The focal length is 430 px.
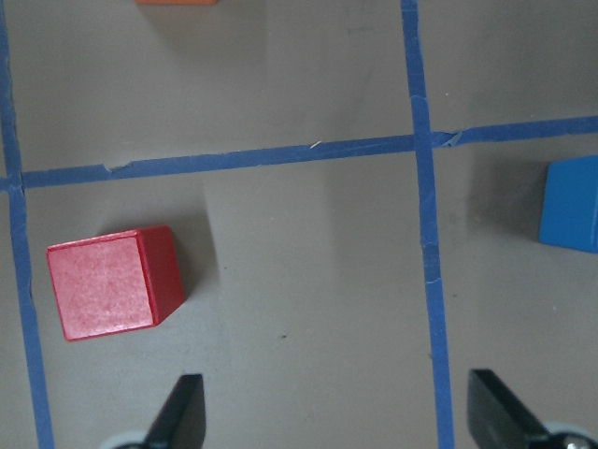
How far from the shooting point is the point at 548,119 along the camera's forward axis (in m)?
0.255

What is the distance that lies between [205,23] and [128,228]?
5.05 inches

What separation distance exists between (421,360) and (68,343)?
0.214 meters

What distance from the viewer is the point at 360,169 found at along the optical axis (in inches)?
10.10

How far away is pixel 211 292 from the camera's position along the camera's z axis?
0.261 meters

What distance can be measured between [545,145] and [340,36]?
0.136 m

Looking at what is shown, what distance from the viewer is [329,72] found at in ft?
0.833

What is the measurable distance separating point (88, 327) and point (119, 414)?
0.274ft

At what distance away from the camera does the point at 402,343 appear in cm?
26.2

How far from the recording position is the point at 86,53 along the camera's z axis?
0.254 m

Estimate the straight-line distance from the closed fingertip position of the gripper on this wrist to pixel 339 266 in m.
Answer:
0.105

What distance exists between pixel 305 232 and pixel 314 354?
7.4 centimetres

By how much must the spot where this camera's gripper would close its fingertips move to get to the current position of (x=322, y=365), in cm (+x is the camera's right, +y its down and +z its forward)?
(0.1, 2.7, 10.3)

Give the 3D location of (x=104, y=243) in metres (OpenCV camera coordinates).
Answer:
(-0.096, 0.009, 0.212)

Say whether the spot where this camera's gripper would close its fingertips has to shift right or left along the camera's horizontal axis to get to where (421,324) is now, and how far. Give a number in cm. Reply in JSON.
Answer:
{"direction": "right", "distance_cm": 6.1}

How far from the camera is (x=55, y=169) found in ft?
0.845

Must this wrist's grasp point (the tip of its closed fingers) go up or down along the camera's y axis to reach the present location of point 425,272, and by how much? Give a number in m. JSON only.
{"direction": "up", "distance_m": 0.029}

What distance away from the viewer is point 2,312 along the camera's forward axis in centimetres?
26.3

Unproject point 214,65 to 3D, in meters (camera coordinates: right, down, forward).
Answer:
(-0.051, -0.093, 0.254)

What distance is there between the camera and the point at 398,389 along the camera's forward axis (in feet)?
0.865

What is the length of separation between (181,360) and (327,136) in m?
0.161

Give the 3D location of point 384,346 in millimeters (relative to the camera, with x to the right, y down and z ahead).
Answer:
(50, 74, 262)
